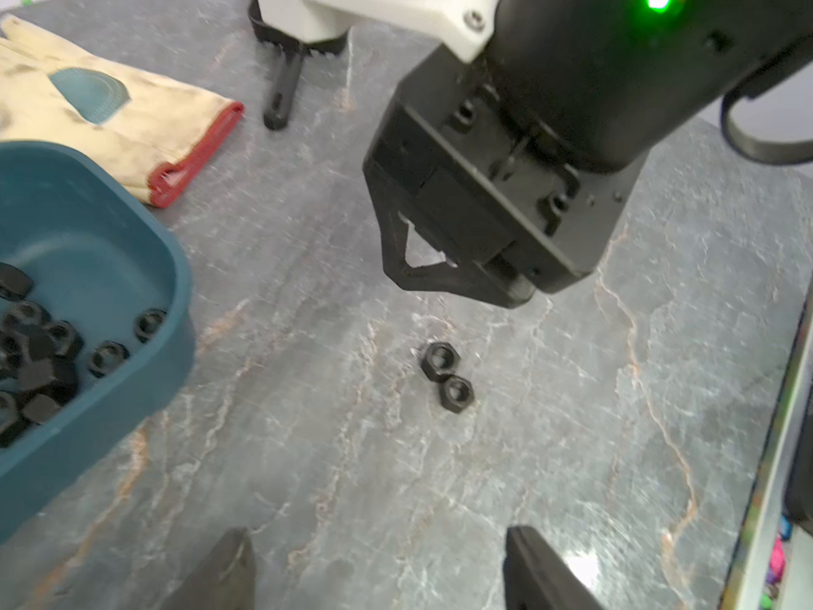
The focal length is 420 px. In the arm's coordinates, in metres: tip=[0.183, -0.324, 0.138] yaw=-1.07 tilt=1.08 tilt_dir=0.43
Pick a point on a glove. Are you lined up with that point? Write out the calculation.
Glove: pixel (26, 85)
Spot straight below the gripper: (339, 585)
Offset right in the picture ≈ -0.250 m
Offset up in the picture ≈ 0.299 m
Picture right, in the arm's axes = (cos(yaw), sin(yaw)) = (cos(-1.07), sin(-1.07)) = (0.480, -0.877)
Picture up, in the arm's axes = (-sin(yaw), cos(yaw)) = (0.877, 0.480)
Move = offset right × picture right + offset up × picture up = -0.250 × (0.480, -0.877) + 0.299 × (0.877, 0.480) = (0.142, 0.363) m
Goal = tip + move = (0.183, -0.324) + (0.142, 0.363) = (0.325, 0.039) m
Distance to move = √(0.142² + 0.363²) = 0.390 m
Lined up (within 0.02 m)? 0.390 ≥ 0.02, so no
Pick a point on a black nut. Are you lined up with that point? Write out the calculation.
Black nut: pixel (5, 278)
Spot straight below the gripper: (339, 585)
Offset right in the picture ≈ -0.195 m
Offset up in the picture ≈ 0.137 m
Picture right, in the arm's axes = (cos(yaw), sin(yaw)) = (cos(-1.07), sin(-1.07)) = (0.480, -0.877)
Picture up, in the arm's axes = (-sin(yaw), cos(yaw)) = (0.877, 0.480)
Move = offset right × picture right + offset up × picture up = -0.195 × (0.480, -0.877) + 0.137 × (0.877, 0.480) = (0.027, 0.237) m
Goal = tip + move = (0.183, -0.324) + (0.027, 0.237) = (0.210, -0.087) m
Distance to move = √(0.027² + 0.237²) = 0.239 m
Lined up (within 0.02 m)? 0.239 ≥ 0.02, so no
